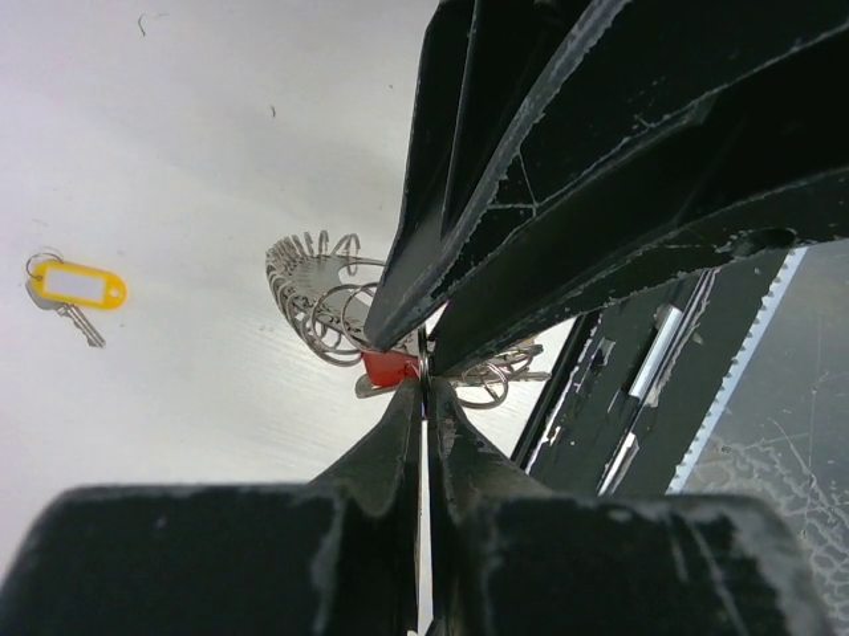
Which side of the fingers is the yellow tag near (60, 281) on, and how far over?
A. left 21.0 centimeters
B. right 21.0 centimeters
A.
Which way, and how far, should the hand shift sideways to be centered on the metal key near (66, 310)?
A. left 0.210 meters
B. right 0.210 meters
A.
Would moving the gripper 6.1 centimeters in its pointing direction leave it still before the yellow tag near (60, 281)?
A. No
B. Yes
B.
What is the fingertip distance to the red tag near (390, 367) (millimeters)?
11 millimeters
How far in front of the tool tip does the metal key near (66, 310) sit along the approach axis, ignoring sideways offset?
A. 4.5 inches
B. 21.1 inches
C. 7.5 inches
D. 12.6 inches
A.
